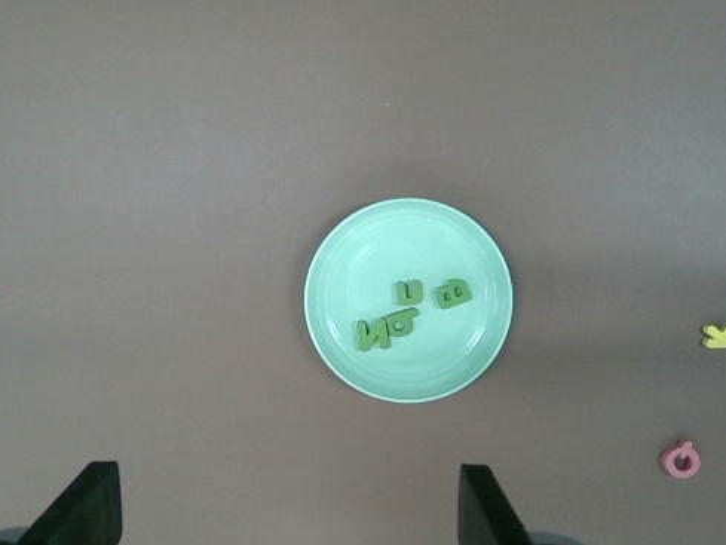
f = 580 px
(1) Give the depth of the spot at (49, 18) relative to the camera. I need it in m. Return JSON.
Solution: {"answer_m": 0.570}
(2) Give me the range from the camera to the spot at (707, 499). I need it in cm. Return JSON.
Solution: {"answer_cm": 60.0}
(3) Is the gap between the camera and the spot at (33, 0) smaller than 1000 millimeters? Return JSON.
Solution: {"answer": true}
